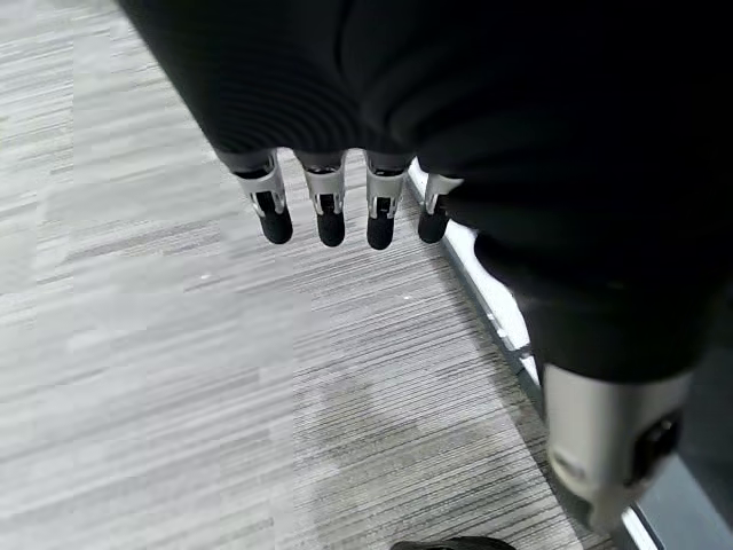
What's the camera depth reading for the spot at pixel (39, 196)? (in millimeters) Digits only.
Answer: 963
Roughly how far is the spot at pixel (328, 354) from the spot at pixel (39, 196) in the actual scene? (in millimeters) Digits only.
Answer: 950
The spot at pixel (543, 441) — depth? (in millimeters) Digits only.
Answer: 591
